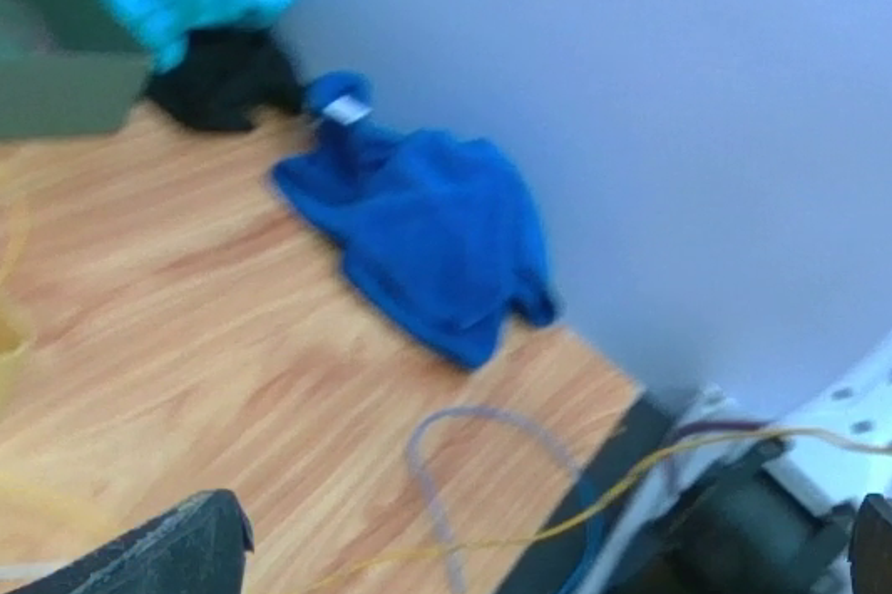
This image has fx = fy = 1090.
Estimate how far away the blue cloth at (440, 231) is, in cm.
76.6
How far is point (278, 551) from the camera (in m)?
0.518
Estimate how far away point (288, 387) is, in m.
0.605
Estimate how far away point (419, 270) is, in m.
0.718
